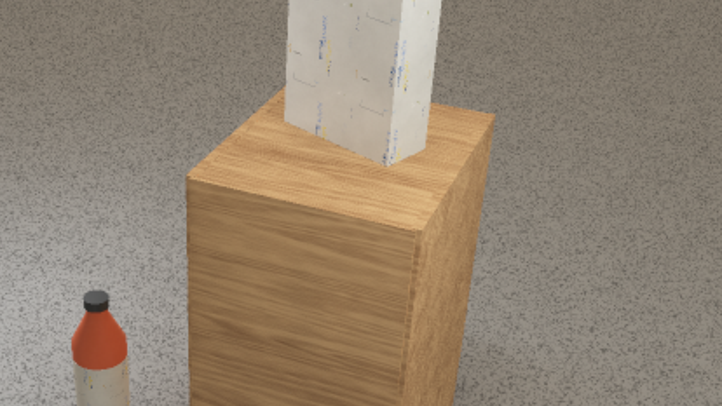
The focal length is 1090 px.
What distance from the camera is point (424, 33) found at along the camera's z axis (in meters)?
1.091

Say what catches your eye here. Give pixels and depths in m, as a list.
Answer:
- box (361, 42): 1.094 m

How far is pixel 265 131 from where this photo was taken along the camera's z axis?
118.4cm

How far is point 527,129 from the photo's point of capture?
2272mm

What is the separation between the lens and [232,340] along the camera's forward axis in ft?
3.786

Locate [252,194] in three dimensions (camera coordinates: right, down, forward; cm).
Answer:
(-10.7, -0.8, 106.1)

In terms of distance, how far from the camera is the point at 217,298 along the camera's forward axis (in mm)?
1135

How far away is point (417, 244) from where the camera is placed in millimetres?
1027

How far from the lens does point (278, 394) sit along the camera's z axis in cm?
116.6

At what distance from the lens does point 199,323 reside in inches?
45.63

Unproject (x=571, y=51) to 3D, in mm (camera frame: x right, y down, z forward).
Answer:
(508, -367, 2690)
